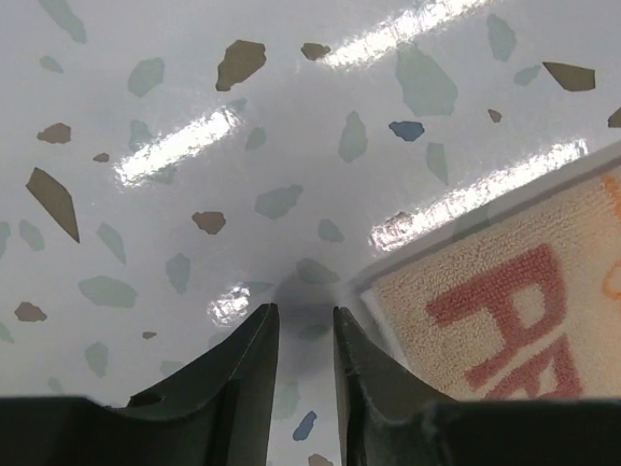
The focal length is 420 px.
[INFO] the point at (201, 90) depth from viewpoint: 13.4 cm
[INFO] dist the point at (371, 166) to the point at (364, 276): 3.9 cm
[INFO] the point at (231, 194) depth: 14.4 cm
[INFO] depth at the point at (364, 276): 15.1 cm
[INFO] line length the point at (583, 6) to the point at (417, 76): 5.3 cm
